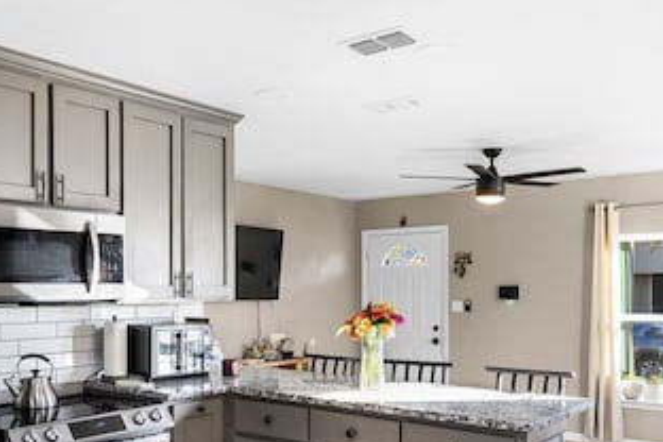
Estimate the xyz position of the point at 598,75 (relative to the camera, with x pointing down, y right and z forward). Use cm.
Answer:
(-69, 128, 373)

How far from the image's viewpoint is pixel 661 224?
259 inches

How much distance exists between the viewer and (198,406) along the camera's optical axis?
3387mm

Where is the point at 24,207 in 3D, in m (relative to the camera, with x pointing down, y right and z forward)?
(-0.06, -1.38, 3.11)

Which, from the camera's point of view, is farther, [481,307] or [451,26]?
[481,307]

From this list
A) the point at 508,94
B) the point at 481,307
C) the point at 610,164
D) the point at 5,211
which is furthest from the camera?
the point at 481,307

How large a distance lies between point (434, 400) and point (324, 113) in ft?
6.28

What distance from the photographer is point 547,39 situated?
320 centimetres

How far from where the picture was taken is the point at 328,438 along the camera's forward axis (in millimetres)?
3189

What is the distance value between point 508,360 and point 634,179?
204 cm

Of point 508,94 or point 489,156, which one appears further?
point 489,156

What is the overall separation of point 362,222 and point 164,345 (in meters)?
4.93

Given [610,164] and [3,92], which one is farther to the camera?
[610,164]

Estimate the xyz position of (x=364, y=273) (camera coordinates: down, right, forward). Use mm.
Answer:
(621, 357, 8336)

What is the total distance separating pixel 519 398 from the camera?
3221mm

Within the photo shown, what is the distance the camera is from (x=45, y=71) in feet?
10.7

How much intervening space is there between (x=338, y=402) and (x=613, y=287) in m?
4.36

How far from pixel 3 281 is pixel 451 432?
6.47 feet

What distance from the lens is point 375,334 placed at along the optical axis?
3.45m

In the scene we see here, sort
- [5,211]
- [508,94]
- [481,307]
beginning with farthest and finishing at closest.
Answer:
[481,307] > [508,94] > [5,211]

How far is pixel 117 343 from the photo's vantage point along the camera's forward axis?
3680mm

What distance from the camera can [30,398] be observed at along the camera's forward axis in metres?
2.93

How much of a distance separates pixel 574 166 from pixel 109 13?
4545 mm
